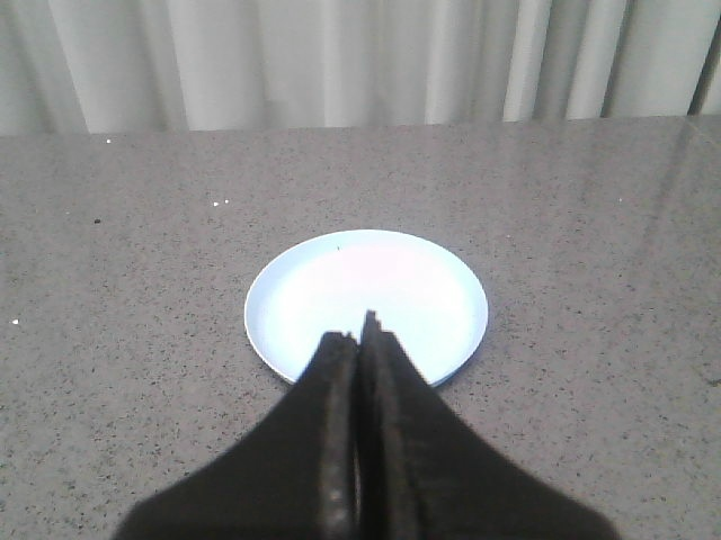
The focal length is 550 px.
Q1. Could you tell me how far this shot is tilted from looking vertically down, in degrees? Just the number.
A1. 51

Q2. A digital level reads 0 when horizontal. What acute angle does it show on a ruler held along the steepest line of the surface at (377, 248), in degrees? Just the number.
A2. 34

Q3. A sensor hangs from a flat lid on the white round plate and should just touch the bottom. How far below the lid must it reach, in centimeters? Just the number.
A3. 1.7

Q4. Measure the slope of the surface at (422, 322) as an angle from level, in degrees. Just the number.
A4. 2

